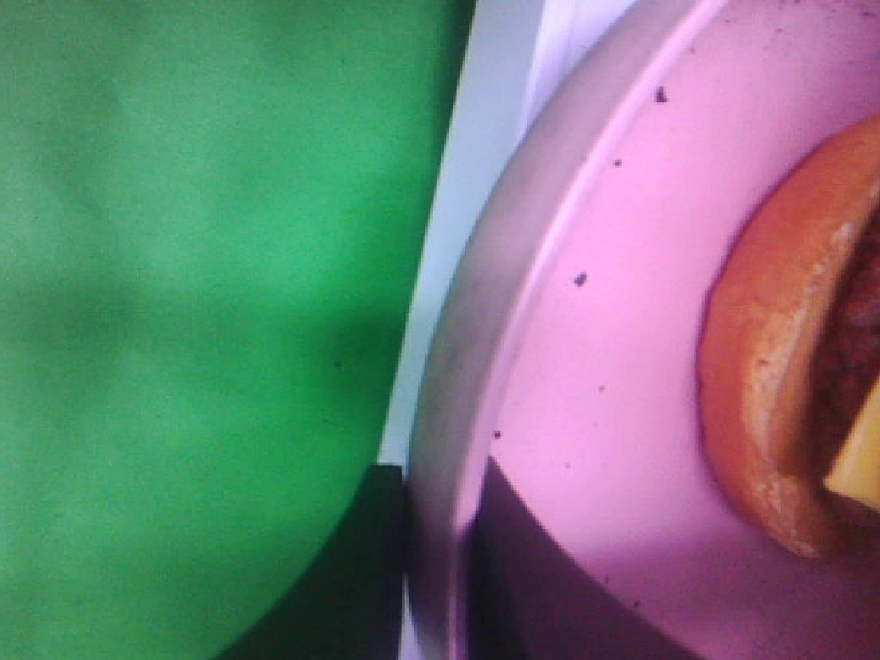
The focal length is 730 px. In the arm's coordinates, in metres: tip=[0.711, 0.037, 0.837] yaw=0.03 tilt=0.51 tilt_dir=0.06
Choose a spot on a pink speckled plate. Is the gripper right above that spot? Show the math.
Pink speckled plate: at (564, 346)
Spot straight below the gripper: (255, 367)
Error right in the picture ≈ 0.024 m
Error up in the picture ≈ 0.032 m
Picture right, in the arm's axes = (cos(yaw), sin(yaw)) = (cos(0.03), sin(0.03)) = (1.000, 0.030)
Picture up, in the arm's axes = (-sin(yaw), cos(yaw)) = (-0.030, 1.000)
Move = error right * picture right + error up * picture up = 0.024 * (1.000, 0.030) + 0.032 * (-0.030, 1.000) = (0.023, 0.033) m
New position = tip + move = (0.711, 0.037) + (0.023, 0.033) = (0.734, 0.070) m
Length of the move = sqrt(0.023^2 + 0.033^2) = 0.040 m
Lined up (within 0.02 m)? 0.040 >= 0.02, so no
